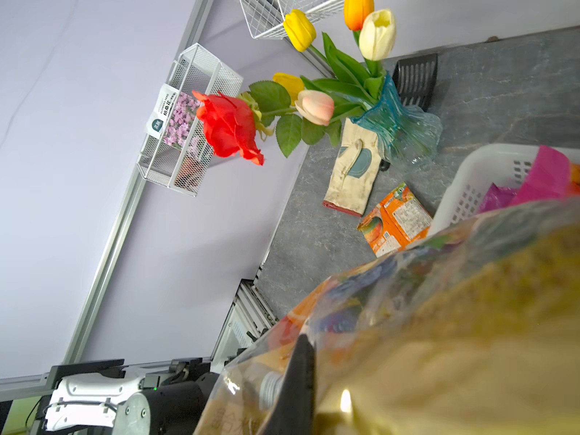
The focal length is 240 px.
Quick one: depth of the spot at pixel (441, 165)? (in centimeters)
about 42.0 centimeters

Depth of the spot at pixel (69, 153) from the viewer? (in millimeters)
about 528 millimeters

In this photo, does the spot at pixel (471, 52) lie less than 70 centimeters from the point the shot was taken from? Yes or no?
yes

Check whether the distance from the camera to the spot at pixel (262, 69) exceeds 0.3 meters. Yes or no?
yes

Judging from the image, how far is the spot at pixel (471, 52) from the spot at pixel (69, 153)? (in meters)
about 0.802 meters

